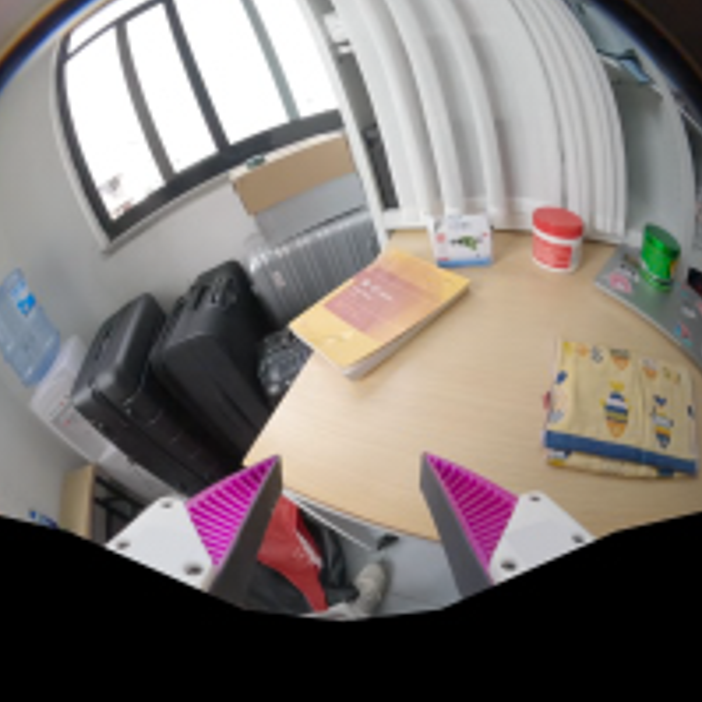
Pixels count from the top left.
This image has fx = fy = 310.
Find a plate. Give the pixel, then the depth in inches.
I don't see any plate in this image.
Give the range difference of the colourful printed box at pixel (463, 241) relative to the point at (446, 527). Report lengths in inches. Reply in plain English.
14.1 inches, approximately.
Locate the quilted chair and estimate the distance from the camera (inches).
I don't see a quilted chair.
distance camera the yellowish book-like slab
Report lengths in inches. Reply in plain English.
Around 17.4 inches.
Locate the red-lidded tub with one point.
(559, 234)
